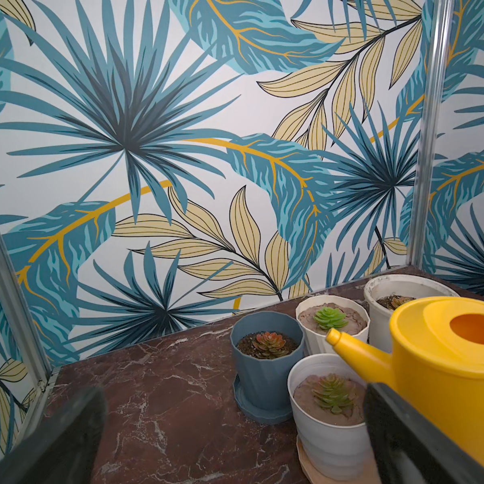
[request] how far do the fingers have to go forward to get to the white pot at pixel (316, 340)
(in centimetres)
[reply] 29.8 cm.
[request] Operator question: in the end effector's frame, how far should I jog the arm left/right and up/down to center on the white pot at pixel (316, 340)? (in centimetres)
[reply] Right 14.8 cm, then down 28.2 cm.
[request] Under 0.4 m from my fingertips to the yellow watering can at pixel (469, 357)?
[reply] Yes.
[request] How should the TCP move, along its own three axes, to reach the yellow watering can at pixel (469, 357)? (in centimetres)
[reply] Right 16.6 cm, then down 6.7 cm, then forward 7.3 cm.
